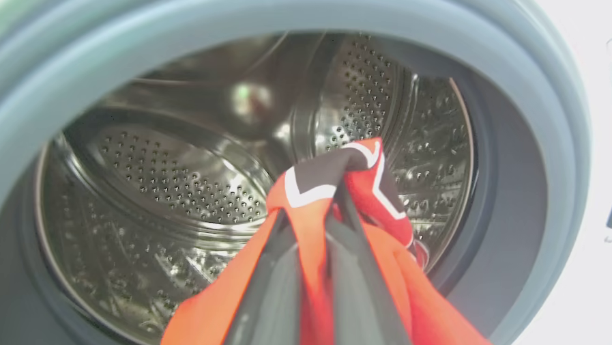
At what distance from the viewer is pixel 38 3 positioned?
3.84 inches

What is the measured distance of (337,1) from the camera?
0.355ft

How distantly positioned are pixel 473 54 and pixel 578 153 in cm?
9.4

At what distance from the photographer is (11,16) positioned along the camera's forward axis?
0.098 m

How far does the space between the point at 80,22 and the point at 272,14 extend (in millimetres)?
57

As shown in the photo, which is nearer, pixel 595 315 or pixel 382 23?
pixel 382 23

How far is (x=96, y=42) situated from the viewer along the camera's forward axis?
10.3 cm

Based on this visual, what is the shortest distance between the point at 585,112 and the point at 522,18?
0.063 meters

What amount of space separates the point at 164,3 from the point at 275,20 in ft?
0.111

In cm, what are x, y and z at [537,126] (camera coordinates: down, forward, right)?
(-2.2, 15.8, 11.3)

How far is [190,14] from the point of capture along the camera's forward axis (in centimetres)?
10.4

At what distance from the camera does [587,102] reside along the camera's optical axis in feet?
0.480

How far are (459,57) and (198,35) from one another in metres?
0.097

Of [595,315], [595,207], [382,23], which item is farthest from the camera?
[595,315]

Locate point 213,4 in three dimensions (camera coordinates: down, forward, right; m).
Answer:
(-0.052, 0.103, -0.029)

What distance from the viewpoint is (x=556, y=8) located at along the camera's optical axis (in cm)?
12.2

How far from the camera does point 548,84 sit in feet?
0.456

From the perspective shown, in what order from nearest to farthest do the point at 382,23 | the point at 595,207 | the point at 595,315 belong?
1. the point at 382,23
2. the point at 595,207
3. the point at 595,315

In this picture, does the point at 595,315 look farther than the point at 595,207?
Yes

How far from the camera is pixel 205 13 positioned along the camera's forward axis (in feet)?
0.343

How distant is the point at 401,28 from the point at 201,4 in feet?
0.221

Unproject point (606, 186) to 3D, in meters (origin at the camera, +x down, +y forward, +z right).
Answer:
(0.008, 0.180, 0.171)
